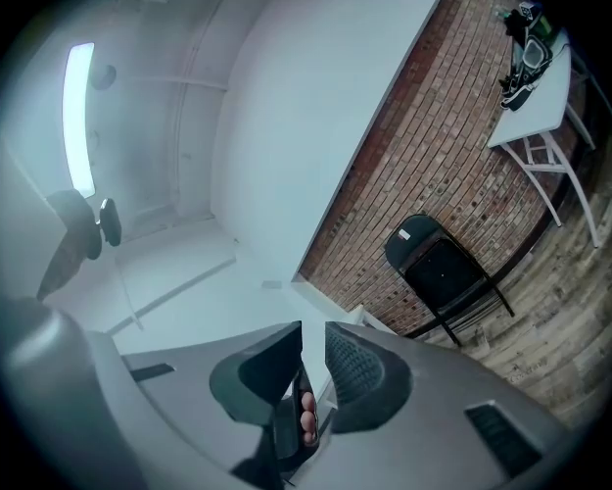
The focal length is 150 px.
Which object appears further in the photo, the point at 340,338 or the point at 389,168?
the point at 389,168

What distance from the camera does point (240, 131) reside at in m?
1.133

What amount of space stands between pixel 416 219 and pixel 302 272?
47.52 inches

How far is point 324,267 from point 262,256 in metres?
0.709

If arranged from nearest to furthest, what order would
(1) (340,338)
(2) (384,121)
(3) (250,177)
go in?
(1) (340,338) → (2) (384,121) → (3) (250,177)

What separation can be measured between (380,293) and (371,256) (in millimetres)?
368

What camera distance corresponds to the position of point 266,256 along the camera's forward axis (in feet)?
5.214

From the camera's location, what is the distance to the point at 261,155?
1.116 metres

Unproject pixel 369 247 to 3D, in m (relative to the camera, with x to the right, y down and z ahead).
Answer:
(0.489, 0.017, 1.075)

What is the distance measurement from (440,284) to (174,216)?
2.753m

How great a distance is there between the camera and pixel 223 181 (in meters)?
1.535

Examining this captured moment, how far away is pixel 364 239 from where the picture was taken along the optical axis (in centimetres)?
107.6

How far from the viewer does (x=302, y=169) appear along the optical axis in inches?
38.62

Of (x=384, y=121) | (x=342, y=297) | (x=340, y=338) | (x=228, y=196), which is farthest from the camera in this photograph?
(x=228, y=196)

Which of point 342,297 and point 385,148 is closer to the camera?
point 385,148

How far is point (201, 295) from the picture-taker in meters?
1.188

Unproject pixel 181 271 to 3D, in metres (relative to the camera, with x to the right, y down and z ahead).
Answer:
(-1.287, 0.268, 1.254)

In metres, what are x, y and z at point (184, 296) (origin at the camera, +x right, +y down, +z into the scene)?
(-1.137, 0.470, 1.111)

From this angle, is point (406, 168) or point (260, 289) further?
point (260, 289)

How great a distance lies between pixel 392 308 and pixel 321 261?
0.788 metres

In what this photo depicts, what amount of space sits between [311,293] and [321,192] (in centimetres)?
104.0

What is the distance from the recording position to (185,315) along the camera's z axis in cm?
100.1

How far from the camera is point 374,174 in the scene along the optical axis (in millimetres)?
867
